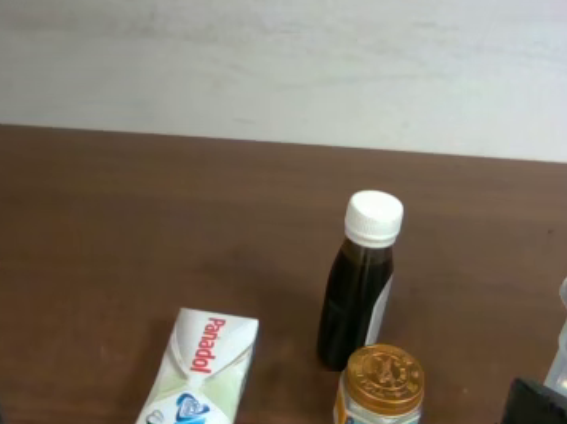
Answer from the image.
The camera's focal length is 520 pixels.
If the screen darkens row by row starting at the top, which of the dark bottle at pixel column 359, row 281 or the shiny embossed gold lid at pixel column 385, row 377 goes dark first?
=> the dark bottle
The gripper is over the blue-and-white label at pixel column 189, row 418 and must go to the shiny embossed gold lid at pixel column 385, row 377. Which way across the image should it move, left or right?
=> right
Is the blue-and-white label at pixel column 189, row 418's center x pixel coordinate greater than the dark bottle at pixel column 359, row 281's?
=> no
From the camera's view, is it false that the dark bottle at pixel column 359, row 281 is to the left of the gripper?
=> yes
